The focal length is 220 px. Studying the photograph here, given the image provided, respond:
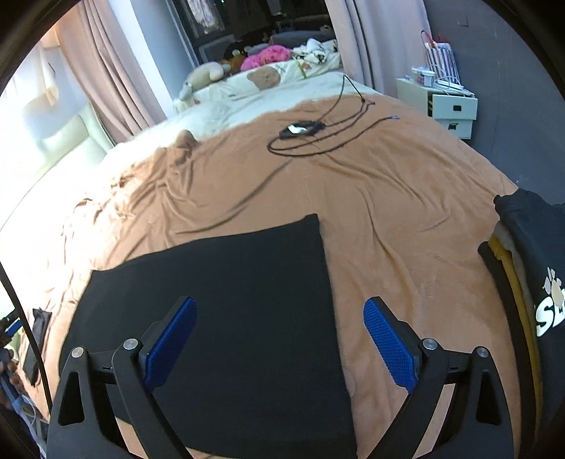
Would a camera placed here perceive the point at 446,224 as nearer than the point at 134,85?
Yes

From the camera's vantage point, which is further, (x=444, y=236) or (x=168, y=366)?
(x=444, y=236)

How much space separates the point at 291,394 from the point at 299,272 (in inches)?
5.86

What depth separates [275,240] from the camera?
337 mm

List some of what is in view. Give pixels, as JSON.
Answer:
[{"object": "cable", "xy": [318, 139]}]

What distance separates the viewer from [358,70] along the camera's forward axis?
3.651 feet

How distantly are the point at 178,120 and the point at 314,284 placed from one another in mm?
1106

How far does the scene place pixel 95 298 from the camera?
37.7 cm

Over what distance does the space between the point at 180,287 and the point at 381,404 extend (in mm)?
313

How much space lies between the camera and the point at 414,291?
237mm

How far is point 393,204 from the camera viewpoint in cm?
33.4

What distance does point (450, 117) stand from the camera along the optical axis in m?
0.93

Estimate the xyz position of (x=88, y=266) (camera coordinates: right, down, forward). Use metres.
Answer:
(-0.556, 0.073, 0.480)

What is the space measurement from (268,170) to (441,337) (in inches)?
17.45

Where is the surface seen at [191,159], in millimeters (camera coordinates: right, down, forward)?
(-278, -250, 633)

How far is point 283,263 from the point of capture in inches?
11.96

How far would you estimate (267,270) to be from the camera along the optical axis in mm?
303

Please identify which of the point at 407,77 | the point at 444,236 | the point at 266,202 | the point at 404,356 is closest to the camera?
the point at 404,356
